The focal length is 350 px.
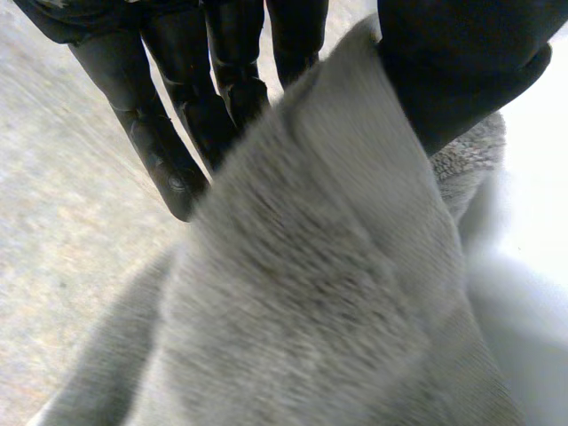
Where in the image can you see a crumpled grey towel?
[311, 293]

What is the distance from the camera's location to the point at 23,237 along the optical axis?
0.525 m

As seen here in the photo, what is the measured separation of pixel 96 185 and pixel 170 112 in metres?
0.180

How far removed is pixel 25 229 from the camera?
0.526 metres

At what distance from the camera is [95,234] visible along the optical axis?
0.570m

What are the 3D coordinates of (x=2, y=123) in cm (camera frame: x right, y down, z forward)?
(-41.7, -13.6, 51.0)

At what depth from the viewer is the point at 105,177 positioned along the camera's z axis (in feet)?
1.884

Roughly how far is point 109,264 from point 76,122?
0.238m

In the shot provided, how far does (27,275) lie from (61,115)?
253 mm

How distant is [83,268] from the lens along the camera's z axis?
56.3cm

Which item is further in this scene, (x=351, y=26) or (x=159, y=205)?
(x=351, y=26)

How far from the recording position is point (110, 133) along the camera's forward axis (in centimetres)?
57.6

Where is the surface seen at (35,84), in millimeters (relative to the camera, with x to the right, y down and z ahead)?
(-381, -201, 527)

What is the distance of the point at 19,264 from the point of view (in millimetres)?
523

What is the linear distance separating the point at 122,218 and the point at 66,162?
12.1cm

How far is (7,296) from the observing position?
518 millimetres
